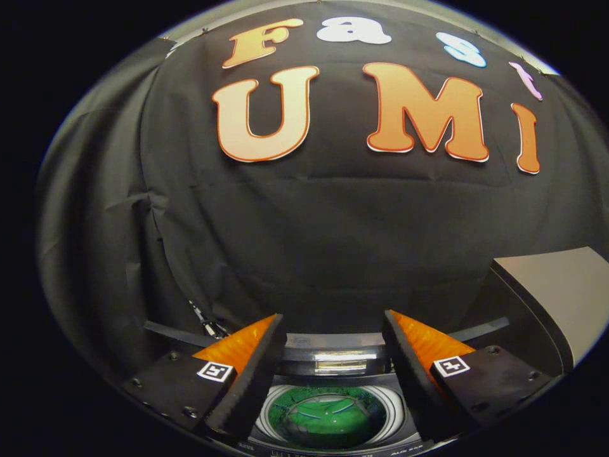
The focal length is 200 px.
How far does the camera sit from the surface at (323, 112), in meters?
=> ~0.446 meters
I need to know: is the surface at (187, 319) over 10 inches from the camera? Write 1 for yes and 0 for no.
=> 1
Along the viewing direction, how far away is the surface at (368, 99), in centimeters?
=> ~41.0 centimeters
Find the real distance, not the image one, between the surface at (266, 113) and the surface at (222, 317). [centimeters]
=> ~86.0 centimeters
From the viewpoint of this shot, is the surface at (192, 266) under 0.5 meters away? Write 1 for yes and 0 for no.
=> 0
